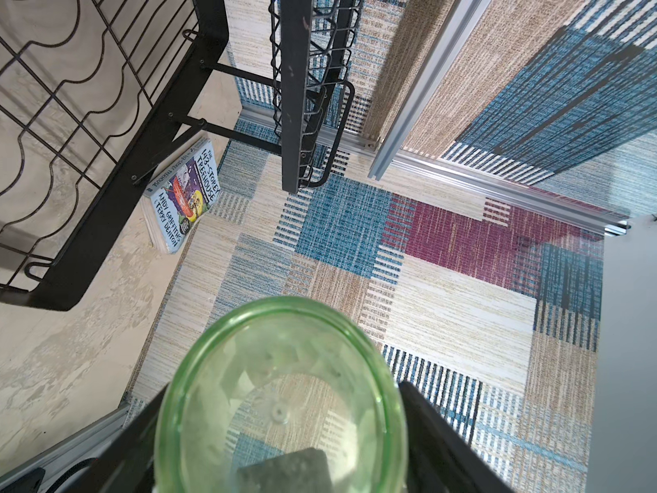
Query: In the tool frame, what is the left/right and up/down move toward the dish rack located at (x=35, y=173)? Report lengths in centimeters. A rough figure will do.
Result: left: 25 cm and up: 2 cm
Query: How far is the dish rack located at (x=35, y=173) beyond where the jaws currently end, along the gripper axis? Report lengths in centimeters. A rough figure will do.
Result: approx. 20 cm
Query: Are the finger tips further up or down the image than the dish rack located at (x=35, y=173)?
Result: down
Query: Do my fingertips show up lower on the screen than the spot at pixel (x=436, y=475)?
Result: no
